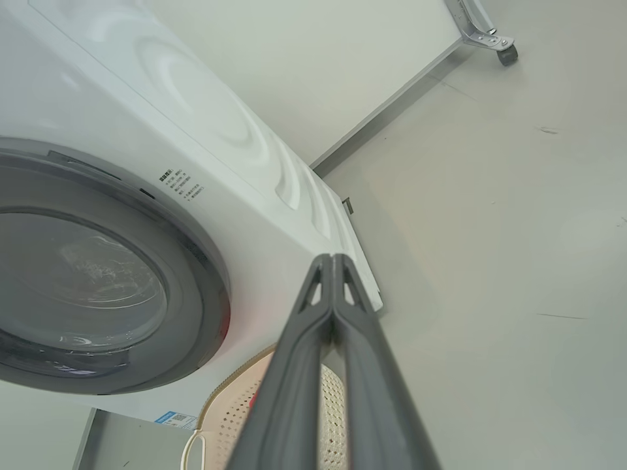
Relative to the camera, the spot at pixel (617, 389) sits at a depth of 31.5 cm.
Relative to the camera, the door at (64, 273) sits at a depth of 48.1 cm.
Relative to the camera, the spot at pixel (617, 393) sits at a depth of 31.4 cm.
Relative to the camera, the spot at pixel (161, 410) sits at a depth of 69.9 cm.
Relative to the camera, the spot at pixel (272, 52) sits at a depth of 83.2 cm.
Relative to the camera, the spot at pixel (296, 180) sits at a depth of 72.0 cm.
